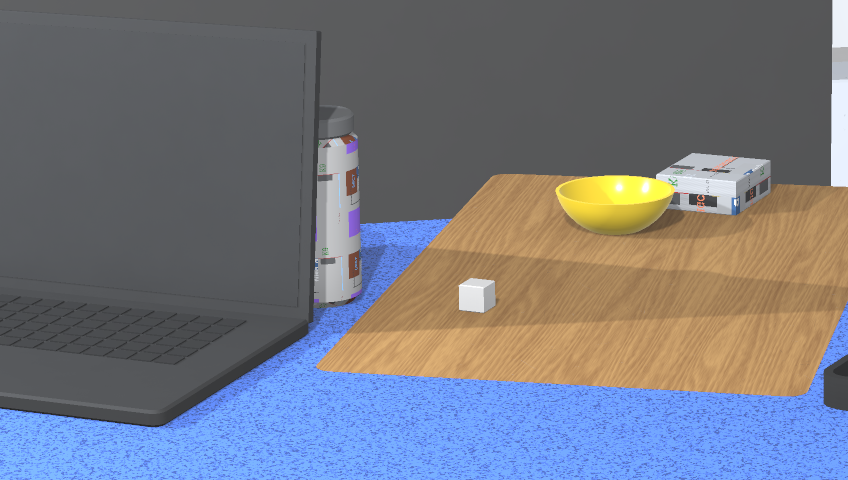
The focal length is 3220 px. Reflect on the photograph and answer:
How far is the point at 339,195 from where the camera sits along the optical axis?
7.840 ft

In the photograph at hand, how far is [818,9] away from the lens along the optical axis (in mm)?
2990

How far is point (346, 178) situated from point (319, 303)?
0.097m

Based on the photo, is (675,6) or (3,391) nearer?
(3,391)

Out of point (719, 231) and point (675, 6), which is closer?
point (719, 231)

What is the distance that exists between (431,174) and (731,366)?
773mm

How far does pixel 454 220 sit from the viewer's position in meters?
2.650

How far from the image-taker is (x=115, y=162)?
2.393 m

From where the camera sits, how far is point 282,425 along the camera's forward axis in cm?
214.9

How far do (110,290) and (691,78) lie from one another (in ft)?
2.557

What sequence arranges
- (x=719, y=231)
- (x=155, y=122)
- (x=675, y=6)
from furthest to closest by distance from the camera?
1. (x=675, y=6)
2. (x=719, y=231)
3. (x=155, y=122)

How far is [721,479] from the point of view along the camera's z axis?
79.75 inches

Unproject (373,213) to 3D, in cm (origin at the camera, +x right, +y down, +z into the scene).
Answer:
(-4.7, -2.5, 298.1)

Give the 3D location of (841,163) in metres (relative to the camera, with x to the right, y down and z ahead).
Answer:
(0.671, -0.123, 5.175)

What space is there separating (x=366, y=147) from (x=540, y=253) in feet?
1.485

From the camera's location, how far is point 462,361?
7.468ft

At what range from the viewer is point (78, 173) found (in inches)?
94.77
